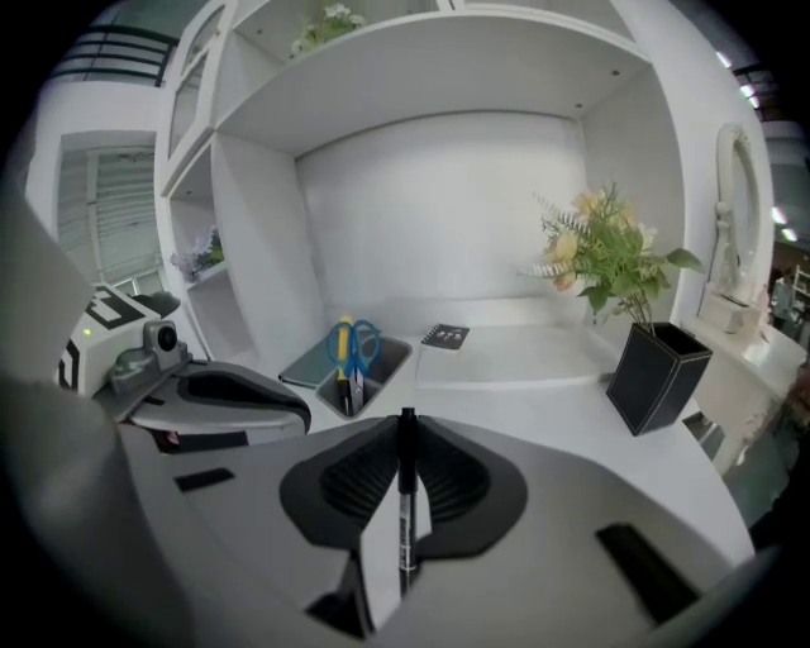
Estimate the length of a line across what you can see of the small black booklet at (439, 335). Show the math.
Actual size ≈ 8.4 cm
Edge pixels: (426, 334), (465, 339)
Size in the image = sqrt((465 - 426)^2 + (339 - 334)^2) = 39 px
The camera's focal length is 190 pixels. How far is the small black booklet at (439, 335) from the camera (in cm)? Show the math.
Depth = focal length * actual size / size in the image = 190 * 8.4 / 39 = 40.9 cm
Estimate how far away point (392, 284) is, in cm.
47.1
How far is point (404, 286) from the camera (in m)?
0.468
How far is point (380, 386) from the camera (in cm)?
22.5
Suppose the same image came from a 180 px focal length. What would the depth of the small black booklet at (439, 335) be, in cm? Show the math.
Depth = focal length * actual size / size in the image = 180 * 8.4 / 39 = 38.8 cm
